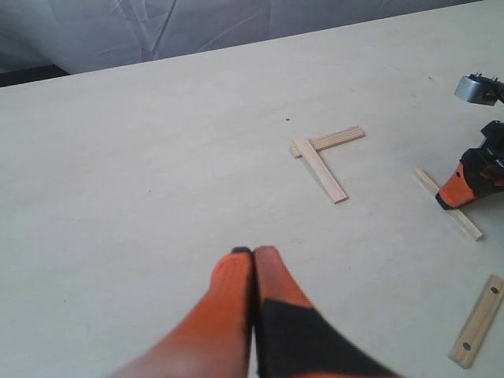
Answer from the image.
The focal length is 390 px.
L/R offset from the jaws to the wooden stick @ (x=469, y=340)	Right by 21 cm
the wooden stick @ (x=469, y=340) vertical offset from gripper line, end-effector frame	Down by 22 cm
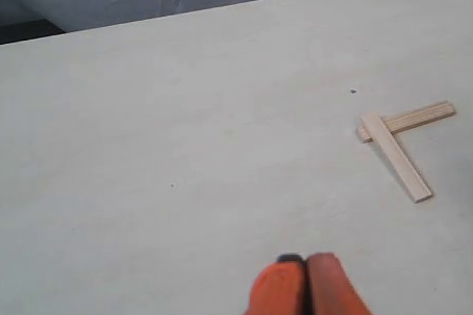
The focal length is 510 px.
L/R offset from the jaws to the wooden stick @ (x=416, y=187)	Right by 11 cm
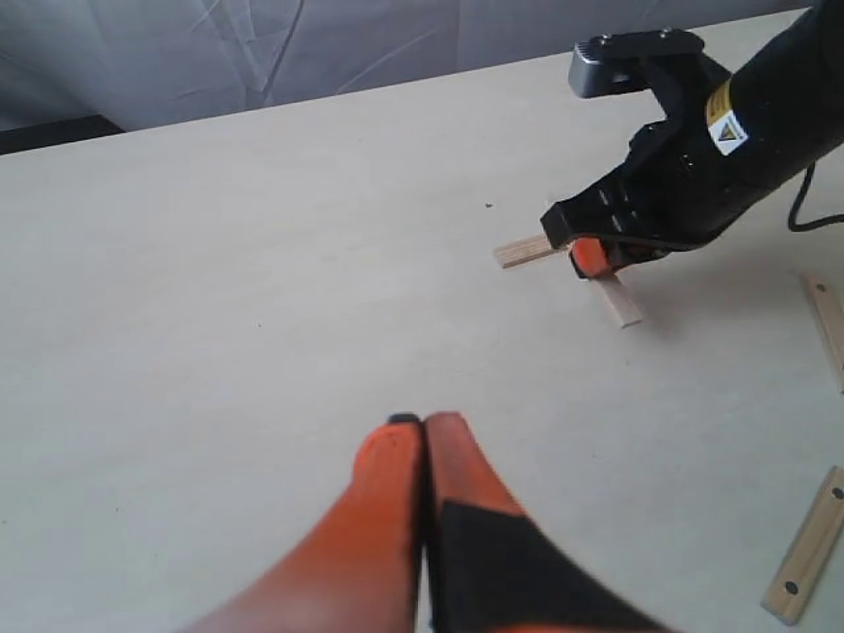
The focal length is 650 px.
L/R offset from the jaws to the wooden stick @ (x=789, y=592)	Right by 21 cm
